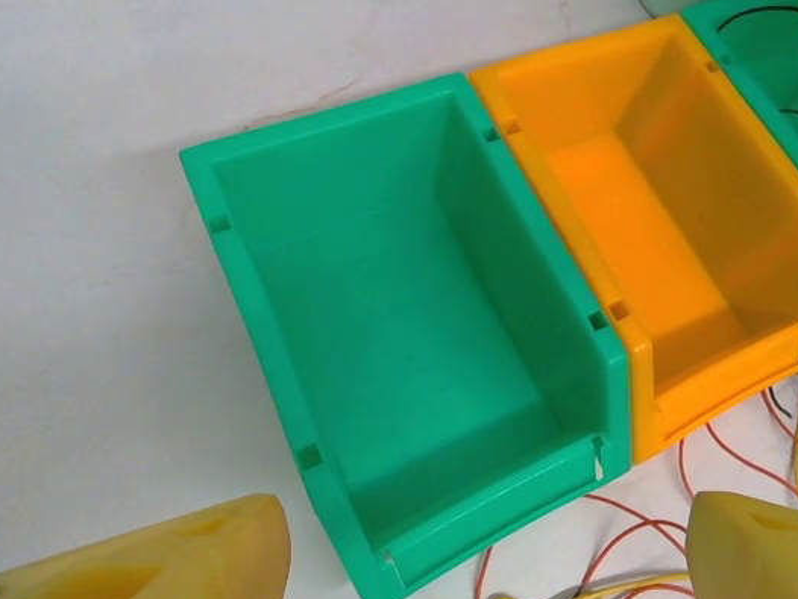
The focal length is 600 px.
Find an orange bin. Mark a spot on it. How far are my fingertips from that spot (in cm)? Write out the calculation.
Where the fingertips would meet: at (487, 524), depth ≈ 9.4 cm
Orange bin: at (710, 254), depth ≈ 32.3 cm
Ahead = object depth - fingertip depth = 32.3 - 9.4 = 22.9 cm
Right of the fingertips ≈ 12.5 cm
Down from the fingertips ≈ -6.1 cm
Straight-line distance = √(ahead² + right² + down²) = √(22.9² + 12.5² + (-6.1)²) = 26.8 cm
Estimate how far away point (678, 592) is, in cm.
26.8
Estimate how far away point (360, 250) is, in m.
0.299
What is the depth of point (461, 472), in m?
0.268
